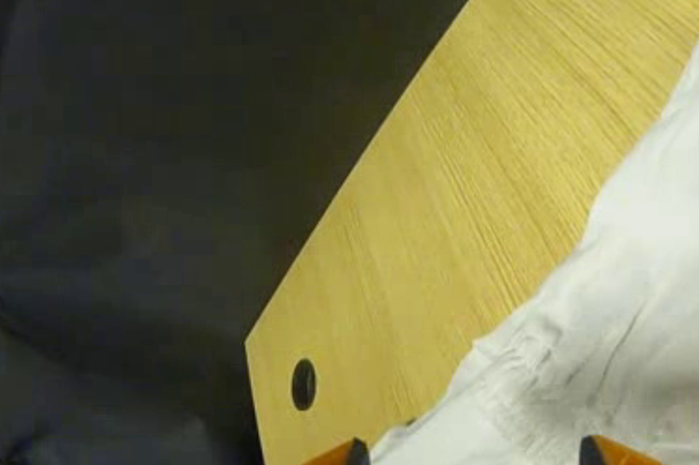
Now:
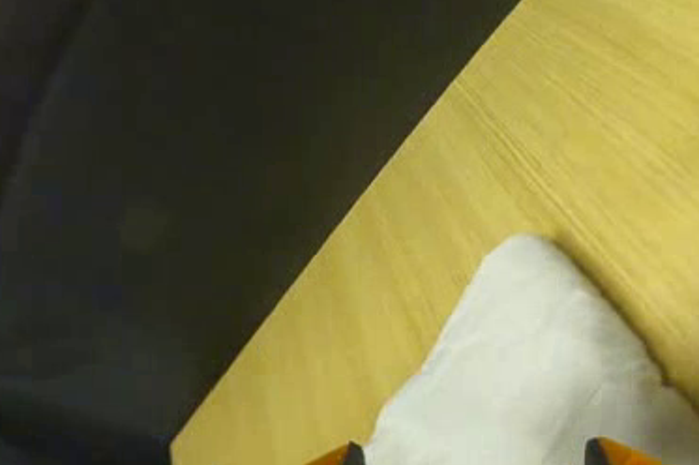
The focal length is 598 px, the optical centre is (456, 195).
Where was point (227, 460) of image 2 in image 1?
[317, 351]
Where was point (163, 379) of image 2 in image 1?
[231, 255]
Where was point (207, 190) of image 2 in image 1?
out of view
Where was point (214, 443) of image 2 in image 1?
[298, 335]
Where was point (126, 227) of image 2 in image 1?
[189, 28]
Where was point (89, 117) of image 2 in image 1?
out of view
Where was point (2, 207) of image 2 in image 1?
[23, 9]
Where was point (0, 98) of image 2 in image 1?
out of view
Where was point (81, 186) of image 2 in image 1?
out of view
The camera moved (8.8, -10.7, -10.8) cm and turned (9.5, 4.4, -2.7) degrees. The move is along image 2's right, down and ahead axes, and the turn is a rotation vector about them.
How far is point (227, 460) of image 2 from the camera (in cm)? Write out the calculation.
In image 1: (317, 351)
Lens distortion: too large to triangulate
Estimated depth: about 57.0 cm
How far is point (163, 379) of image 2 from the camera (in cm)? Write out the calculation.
In image 1: (231, 255)
Lens distortion: too large to triangulate
Estimated depth: about 62.5 cm
